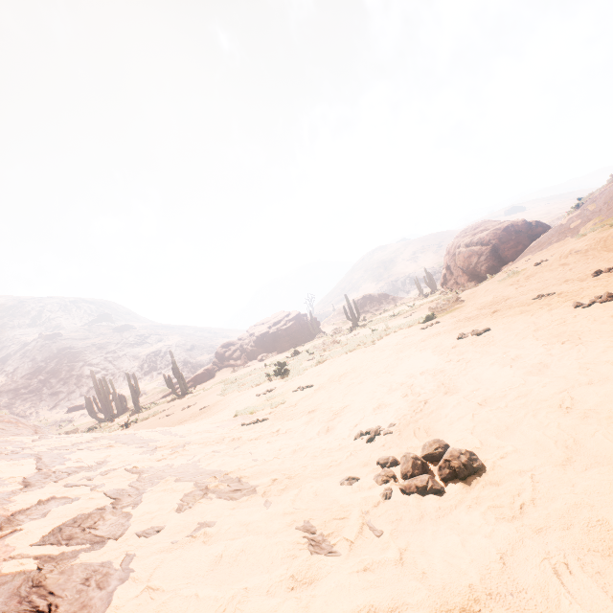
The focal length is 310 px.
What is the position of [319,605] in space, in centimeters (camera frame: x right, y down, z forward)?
(4, 99, 101)

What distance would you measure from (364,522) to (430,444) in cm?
103

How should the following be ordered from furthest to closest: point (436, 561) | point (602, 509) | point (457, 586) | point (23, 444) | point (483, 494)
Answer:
point (23, 444), point (483, 494), point (602, 509), point (436, 561), point (457, 586)

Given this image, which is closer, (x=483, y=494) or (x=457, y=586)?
(x=457, y=586)

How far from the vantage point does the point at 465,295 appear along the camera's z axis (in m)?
12.8

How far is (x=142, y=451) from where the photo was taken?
3.75 meters

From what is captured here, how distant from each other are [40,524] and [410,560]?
186cm

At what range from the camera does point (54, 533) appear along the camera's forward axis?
58.9 inches

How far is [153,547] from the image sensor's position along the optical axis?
1.43 metres

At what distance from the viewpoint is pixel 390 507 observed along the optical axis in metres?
1.75

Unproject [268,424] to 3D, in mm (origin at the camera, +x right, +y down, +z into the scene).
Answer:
(-623, 1948, 5047)

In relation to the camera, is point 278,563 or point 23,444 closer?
point 278,563

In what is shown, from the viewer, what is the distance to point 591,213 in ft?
43.3

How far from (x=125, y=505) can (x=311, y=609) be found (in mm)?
1486

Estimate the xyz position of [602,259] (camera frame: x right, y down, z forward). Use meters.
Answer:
(7.99, -1.28, 8.27)

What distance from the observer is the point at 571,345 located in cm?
382

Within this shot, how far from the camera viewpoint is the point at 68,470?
281cm

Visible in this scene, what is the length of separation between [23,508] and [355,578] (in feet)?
6.43

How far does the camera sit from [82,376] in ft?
194

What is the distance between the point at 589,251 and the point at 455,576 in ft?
38.0

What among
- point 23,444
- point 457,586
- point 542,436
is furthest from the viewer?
point 23,444

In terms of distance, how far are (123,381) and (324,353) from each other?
58500mm

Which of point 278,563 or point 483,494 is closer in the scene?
point 278,563
